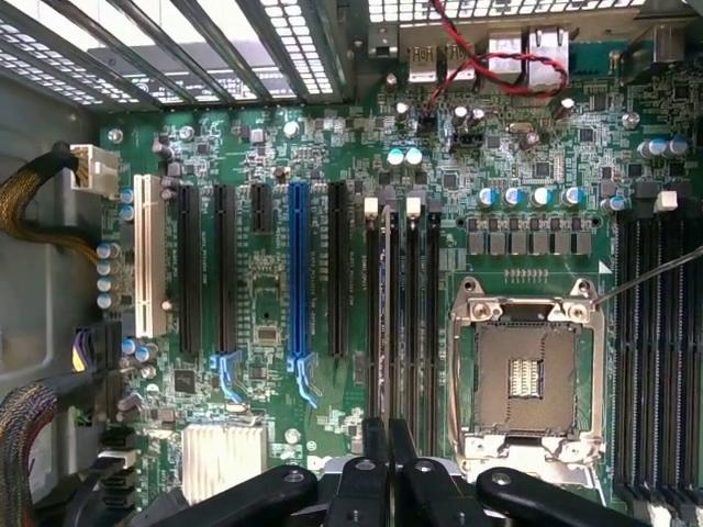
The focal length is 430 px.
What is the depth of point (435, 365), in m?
0.224
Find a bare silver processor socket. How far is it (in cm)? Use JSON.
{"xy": [526, 373], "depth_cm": 22.1}
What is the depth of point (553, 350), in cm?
21.8
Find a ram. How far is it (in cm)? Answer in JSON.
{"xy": [385, 320], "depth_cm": 22.6}
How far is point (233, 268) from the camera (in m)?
0.234
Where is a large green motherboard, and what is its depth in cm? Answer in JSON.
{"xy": [264, 307], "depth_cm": 23.6}
